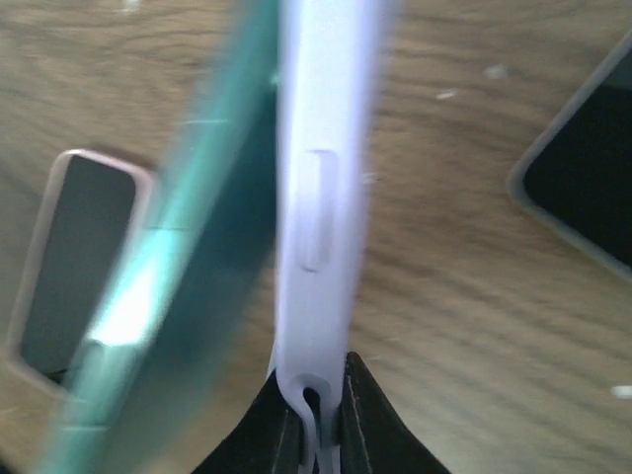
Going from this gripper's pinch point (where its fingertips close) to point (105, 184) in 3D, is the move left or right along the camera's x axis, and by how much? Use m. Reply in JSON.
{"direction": "left", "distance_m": 0.128}

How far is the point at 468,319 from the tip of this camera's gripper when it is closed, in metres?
0.104

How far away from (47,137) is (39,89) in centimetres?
3.7

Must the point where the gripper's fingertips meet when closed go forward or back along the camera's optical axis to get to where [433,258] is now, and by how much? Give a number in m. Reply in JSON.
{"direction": "forward", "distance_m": 0.085}

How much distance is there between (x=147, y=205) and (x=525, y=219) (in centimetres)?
19.9

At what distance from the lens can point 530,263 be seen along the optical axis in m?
0.166

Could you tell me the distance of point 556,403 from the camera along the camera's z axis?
6.35 inches

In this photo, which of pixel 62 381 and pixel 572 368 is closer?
pixel 572 368

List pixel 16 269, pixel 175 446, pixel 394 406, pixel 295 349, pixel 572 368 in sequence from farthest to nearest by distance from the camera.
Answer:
pixel 16 269, pixel 175 446, pixel 394 406, pixel 572 368, pixel 295 349

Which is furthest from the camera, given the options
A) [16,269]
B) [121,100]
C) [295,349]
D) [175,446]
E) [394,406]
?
[16,269]

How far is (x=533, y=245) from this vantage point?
0.166 metres

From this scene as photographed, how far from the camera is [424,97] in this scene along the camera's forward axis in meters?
0.184

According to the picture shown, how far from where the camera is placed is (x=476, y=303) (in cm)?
17.3

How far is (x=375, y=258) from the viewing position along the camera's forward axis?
0.620 feet

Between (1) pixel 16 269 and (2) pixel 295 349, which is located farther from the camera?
(1) pixel 16 269

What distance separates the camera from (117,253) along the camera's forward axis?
0.742ft

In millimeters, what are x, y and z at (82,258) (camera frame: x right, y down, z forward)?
(-143, 13, 235)

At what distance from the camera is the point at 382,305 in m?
0.187

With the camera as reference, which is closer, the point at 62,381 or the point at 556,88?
the point at 556,88

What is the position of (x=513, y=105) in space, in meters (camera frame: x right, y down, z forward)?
(0.089, -0.059, 0.171)

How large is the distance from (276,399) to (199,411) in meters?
0.176

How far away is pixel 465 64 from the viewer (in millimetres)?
178

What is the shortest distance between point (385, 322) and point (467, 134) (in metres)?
0.096

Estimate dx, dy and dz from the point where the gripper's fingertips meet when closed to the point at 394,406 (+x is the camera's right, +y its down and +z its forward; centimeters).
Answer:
(3.7, 4.7, 8.8)

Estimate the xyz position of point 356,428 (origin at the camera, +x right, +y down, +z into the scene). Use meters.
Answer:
(0.007, 0.030, 0.061)

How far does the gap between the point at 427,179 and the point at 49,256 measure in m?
0.235

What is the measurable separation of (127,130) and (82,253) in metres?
0.082
